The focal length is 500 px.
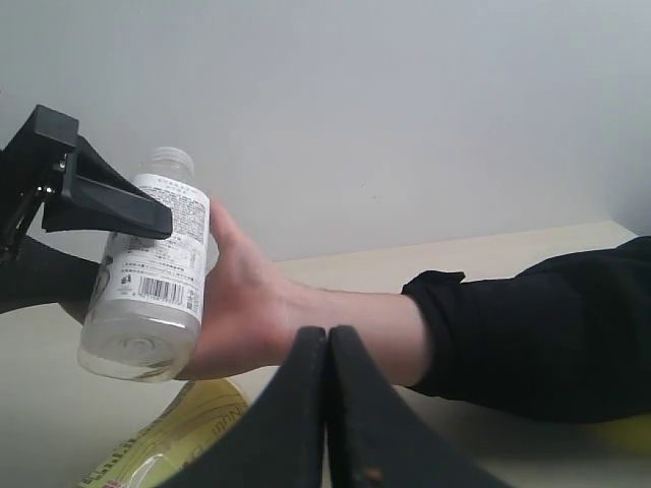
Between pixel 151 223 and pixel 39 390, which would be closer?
pixel 151 223

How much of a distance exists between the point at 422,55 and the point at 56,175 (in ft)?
1.579

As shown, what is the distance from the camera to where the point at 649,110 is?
0.669 m

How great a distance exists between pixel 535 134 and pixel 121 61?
530mm

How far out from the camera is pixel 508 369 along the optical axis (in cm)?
31.3

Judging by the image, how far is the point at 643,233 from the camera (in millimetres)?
745

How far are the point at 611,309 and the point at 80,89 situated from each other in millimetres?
596

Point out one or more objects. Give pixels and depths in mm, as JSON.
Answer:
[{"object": "plain grey wall", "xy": [407, 103], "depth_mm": 638}]

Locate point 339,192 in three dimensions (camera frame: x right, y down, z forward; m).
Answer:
(0.021, -0.044, 0.687)

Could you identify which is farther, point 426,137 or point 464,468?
point 426,137

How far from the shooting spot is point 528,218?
727 millimetres

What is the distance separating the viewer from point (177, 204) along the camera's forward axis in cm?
29.7

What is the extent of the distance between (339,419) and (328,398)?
1.6cm

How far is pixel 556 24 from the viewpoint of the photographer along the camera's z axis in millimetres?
610

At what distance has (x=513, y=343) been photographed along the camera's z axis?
314 mm

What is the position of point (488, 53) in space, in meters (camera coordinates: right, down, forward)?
(0.202, -0.210, 0.619)

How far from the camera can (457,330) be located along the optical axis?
316 millimetres
